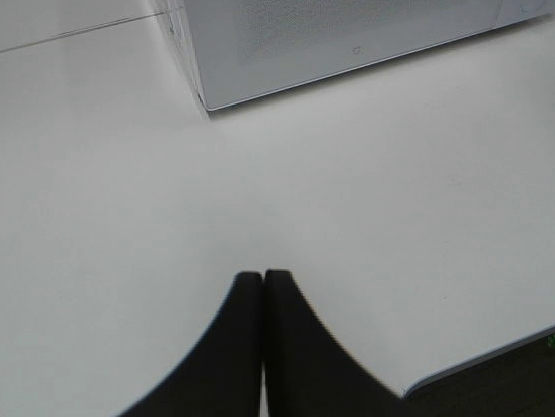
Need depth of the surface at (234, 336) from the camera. 0.088 meters
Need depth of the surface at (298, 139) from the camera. 0.506 meters
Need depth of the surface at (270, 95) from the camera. 0.549 meters
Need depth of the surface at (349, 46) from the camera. 0.516 meters
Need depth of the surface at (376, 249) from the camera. 0.421 meters
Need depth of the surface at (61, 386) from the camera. 0.366 meters
